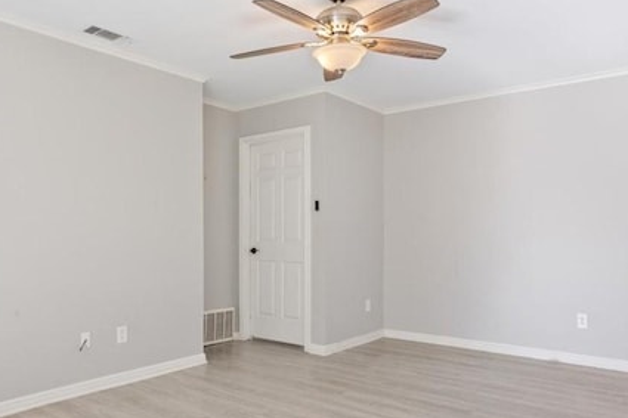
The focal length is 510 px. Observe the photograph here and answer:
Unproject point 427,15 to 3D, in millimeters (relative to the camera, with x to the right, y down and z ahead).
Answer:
(692, -1177, 3207)

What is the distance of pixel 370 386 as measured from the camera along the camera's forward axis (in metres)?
3.72

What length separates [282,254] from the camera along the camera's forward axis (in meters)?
5.11

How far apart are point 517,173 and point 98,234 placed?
3672 mm

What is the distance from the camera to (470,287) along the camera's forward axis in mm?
5003

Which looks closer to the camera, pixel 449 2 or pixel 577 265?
pixel 449 2

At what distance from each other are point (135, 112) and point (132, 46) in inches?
19.0

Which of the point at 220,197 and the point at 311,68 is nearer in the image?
the point at 311,68

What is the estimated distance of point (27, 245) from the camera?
3211 millimetres

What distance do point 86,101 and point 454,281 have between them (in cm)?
367

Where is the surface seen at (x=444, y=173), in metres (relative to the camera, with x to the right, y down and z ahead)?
(1.31, -0.35, 5.24)

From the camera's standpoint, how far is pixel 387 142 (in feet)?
18.5

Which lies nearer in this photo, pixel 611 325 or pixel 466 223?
pixel 611 325

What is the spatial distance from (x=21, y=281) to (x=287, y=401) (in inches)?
74.1

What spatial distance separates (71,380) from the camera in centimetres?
340

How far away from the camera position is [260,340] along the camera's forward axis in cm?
526

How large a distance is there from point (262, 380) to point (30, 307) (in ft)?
5.59

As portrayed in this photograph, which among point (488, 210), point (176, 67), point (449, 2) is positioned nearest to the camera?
point (449, 2)

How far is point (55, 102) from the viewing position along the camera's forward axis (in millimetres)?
3411

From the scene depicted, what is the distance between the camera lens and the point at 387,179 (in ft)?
18.5

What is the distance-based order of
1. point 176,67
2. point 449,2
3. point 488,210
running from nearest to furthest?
point 449,2 → point 176,67 → point 488,210

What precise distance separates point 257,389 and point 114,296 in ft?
4.10

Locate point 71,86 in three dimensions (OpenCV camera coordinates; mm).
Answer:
(-1666, -840, 3511)
